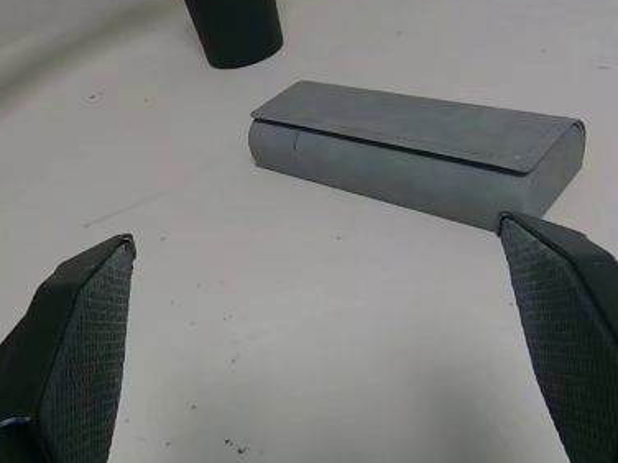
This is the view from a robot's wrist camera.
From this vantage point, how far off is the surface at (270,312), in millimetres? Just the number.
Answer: 244
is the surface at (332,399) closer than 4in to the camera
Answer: No.
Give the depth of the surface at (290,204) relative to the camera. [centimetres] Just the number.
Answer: 29
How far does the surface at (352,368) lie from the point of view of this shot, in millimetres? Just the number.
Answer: 215
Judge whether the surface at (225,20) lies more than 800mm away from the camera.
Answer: No.
